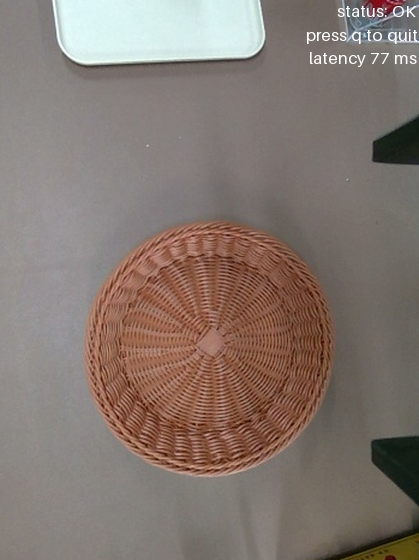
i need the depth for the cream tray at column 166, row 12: 591 millimeters
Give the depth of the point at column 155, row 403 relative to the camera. 576 millimeters
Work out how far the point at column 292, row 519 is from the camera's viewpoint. 616 millimeters
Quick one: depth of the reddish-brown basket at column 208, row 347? 585 millimeters
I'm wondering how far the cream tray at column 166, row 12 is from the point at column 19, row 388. 503 millimeters
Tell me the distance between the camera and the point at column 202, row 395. 585 millimeters
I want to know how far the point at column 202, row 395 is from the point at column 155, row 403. 58 millimeters
